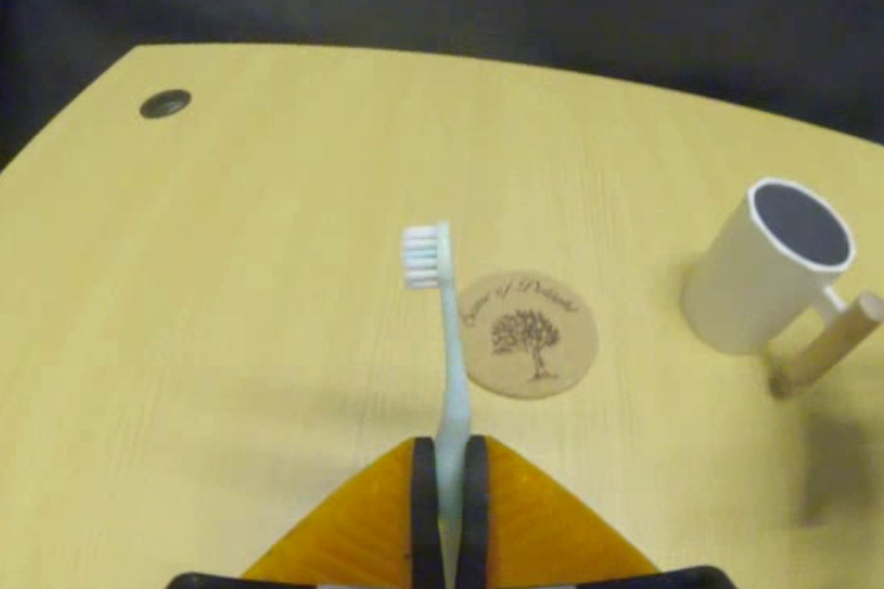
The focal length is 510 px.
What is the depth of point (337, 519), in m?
0.097
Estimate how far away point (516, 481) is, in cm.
12.0
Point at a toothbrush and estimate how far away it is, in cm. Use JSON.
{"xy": [425, 238], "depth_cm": 16.6}
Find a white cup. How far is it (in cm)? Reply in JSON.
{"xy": [779, 254], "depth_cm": 26.5}
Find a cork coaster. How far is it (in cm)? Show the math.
Position in the image: (532, 339)
Opposite edges: (463, 338), (596, 330)
Size in the image = sqrt((596 - 463)^2 + (338 - 330)^2) = 133 px
Actual size ≈ 9.1 cm
Depth = focal length * actual size / size in the image = 510 * 9.1 / 133 = 34.9 cm
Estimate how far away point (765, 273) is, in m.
0.279
